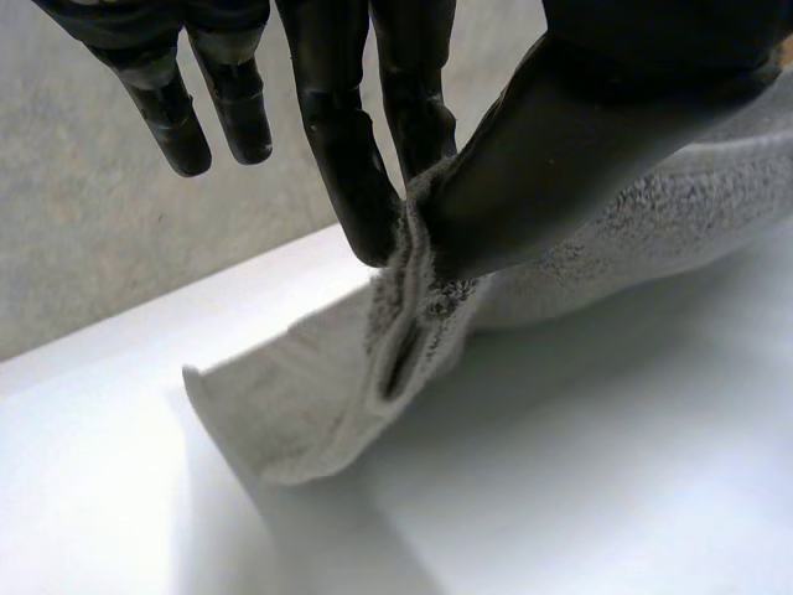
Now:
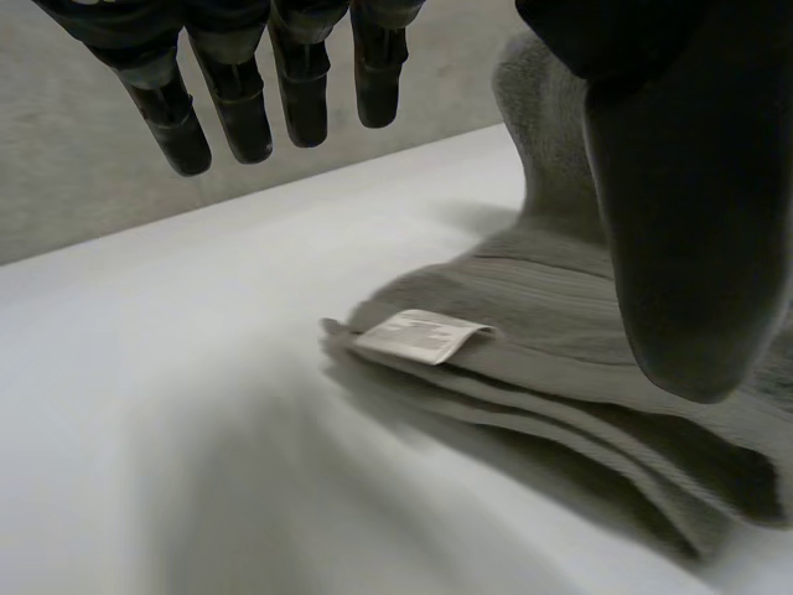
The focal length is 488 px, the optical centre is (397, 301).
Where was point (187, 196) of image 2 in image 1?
[301, 224]
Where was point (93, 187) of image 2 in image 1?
[231, 224]
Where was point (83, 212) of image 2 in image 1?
[224, 245]
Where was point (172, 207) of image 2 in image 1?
[290, 234]
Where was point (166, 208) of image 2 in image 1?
[285, 236]
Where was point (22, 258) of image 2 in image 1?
[182, 285]
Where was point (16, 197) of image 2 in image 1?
[178, 237]
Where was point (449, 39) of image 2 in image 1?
[509, 64]
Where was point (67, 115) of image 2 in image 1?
[212, 169]
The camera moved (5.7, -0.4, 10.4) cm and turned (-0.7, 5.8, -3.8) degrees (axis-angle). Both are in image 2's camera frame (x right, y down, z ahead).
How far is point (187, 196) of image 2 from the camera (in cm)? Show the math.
In image 1: (301, 224)
Lens distortion: small
Without the rotation = (301, 224) rotated by (0.7, -5.8, 3.8) degrees = (254, 208)
Disparity in x = 254 - 187 = 67 px
Pixels from centre = 254 - 397 = -143 px
Depth = (focal length * move right - pixels from centre * move ahead) / disparity = (488 * 5.7 - (-143) * 10.4) / 67 = (2781.6 - (-1487.2)) / 67 = 4268.8 / 67 = 63.7 cm
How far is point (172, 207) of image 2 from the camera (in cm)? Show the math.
In image 1: (290, 234)
Lens distortion: small
Without the rotation = (290, 234) rotated by (0.7, -5.8, 3.8) degrees = (242, 217)
Disparity in x = 242 - 172 = 70 px
Pixels from centre = 242 - 397 = -155 px
Depth = (focal length * move right - pixels from centre * move ahead) / disparity = (488 * 5.7 - (-155) * 10.4) / 70 = (2781.6 - (-1612)) / 70 = 4393.6 / 70 = 62.8 cm
